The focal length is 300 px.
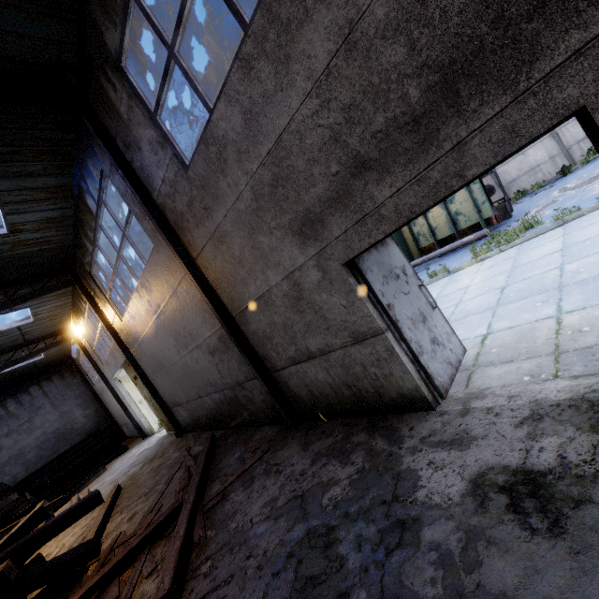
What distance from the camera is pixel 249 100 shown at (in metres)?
3.53

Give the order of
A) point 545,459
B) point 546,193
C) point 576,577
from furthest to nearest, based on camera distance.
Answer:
point 546,193, point 545,459, point 576,577

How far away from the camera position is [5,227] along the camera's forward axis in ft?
26.8

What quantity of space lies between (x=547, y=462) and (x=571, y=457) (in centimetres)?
16

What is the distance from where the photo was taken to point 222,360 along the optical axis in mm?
7012

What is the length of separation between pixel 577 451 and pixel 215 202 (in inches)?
197

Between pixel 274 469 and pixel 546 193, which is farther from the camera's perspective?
pixel 546 193

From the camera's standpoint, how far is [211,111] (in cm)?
405

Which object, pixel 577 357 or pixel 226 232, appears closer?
pixel 577 357

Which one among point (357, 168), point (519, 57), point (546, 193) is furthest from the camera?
point (546, 193)

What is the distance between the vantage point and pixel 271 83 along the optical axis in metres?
3.27

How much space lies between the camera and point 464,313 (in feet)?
20.8

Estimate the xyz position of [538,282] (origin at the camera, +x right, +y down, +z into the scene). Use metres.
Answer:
(4.44, -0.32, 5.56)

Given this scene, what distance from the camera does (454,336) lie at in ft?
15.1

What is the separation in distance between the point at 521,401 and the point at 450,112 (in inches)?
113

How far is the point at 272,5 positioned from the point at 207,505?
684cm

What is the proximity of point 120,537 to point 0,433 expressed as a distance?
70.8ft

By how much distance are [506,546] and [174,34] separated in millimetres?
6210

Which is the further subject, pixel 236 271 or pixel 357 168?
pixel 236 271

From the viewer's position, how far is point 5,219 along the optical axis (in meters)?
7.82

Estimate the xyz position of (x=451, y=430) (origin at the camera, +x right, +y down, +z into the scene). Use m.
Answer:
(1.69, 1.45, 3.33)

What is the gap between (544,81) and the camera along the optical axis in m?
2.04

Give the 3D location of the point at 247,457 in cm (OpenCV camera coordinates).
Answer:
(-105, 319, 607)
